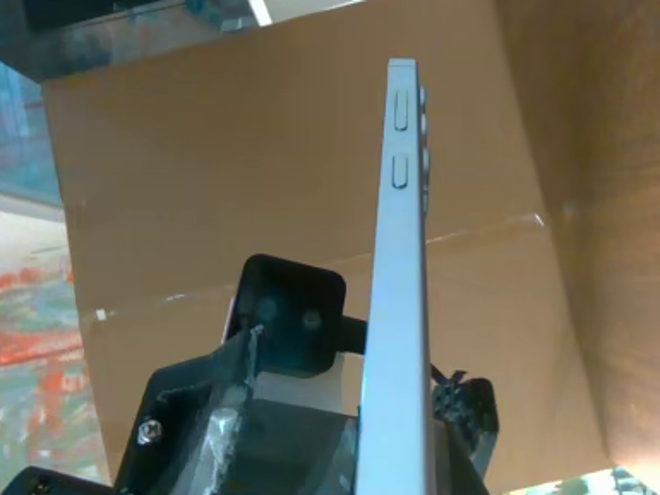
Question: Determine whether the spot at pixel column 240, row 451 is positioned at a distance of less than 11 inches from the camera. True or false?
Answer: true

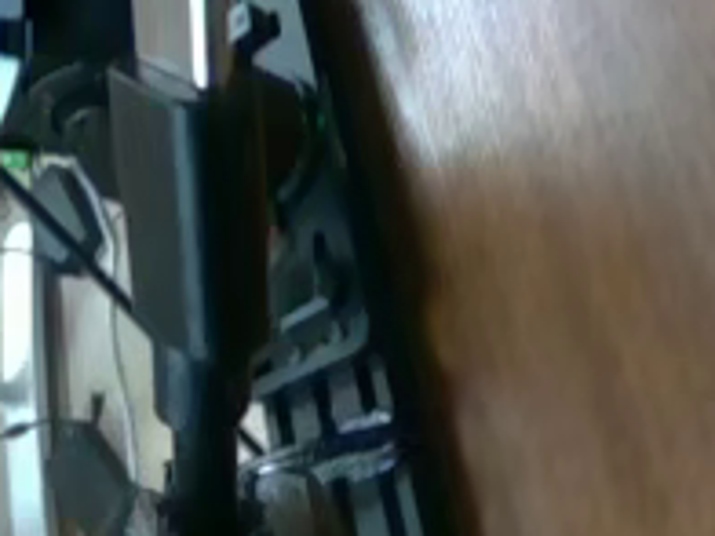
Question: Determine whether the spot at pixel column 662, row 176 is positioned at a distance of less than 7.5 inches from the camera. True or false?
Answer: false

